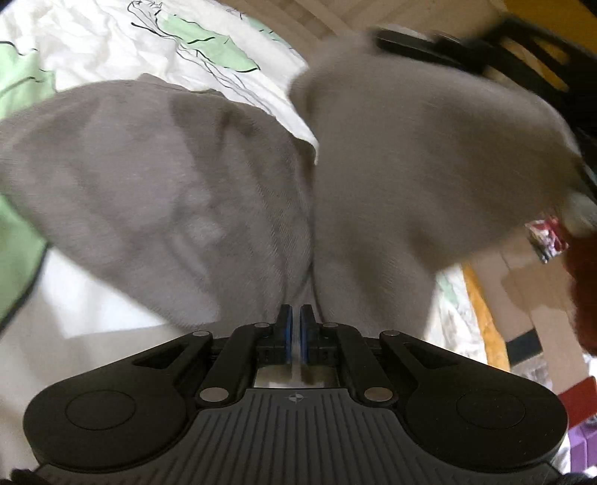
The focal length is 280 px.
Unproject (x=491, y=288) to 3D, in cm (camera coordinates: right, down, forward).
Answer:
(61.7, 12.3, 70.3)

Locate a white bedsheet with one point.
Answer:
[93, 49]

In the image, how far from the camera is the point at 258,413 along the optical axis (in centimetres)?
5.4

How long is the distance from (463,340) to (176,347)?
45.0 centimetres

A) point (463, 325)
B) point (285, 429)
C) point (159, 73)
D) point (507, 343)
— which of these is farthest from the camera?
point (507, 343)

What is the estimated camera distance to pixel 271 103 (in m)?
0.36

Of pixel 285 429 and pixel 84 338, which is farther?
pixel 84 338

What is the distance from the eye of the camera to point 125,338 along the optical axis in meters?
0.09

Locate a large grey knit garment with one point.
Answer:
(168,179)

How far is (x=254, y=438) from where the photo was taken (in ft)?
0.15

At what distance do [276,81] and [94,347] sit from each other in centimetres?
51.7

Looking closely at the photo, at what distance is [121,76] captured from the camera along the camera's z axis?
0.17 metres

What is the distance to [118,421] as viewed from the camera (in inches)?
1.78

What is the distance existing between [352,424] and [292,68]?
712 mm

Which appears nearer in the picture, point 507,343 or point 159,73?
point 159,73

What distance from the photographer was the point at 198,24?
402 mm

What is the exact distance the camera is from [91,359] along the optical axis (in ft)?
0.26

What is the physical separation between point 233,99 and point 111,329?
0.947ft

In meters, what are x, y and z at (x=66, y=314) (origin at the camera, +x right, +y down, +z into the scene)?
(-0.090, 0.026, 0.079)
